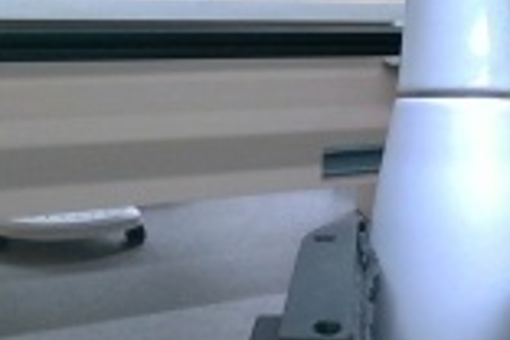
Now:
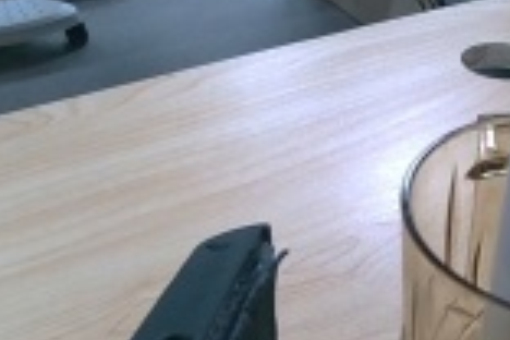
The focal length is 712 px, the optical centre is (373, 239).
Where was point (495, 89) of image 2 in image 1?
out of view
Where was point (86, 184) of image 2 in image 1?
out of view
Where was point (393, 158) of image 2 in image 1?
out of view
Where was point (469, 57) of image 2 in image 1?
out of view
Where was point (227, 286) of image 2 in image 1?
on the gripper
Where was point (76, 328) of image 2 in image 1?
out of view
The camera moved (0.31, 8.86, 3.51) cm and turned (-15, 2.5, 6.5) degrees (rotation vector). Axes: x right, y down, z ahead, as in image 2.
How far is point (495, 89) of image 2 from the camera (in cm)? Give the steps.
Same point in image 1: out of view, so can't triangulate
Depth ≈ 40.5 cm
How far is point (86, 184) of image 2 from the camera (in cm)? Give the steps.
Same point in image 1: out of view, so can't triangulate
Depth ≈ 33.1 cm
